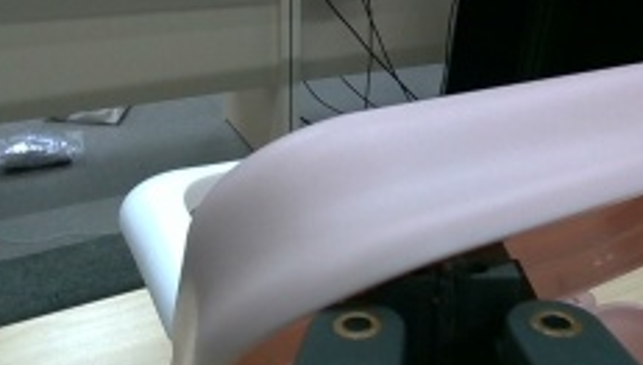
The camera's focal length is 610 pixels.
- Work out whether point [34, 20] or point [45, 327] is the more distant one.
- It's point [34, 20].
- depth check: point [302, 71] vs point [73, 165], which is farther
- Point [73, 165], I'd say.
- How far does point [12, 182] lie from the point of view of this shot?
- Its depth is about 1.87 m.
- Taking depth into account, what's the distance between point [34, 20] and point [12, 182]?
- That's roughly 0.67 m.
